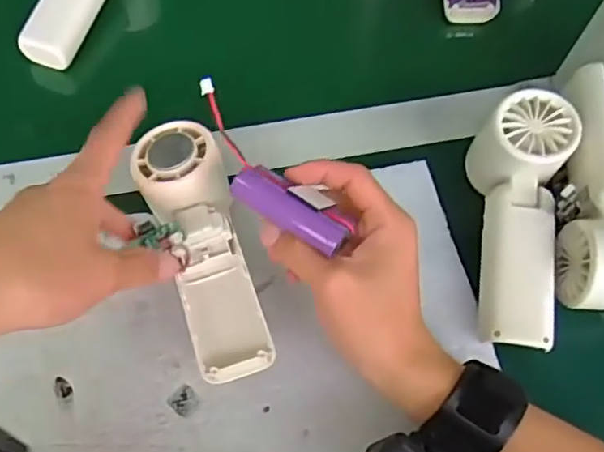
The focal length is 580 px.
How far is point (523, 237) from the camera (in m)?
0.34
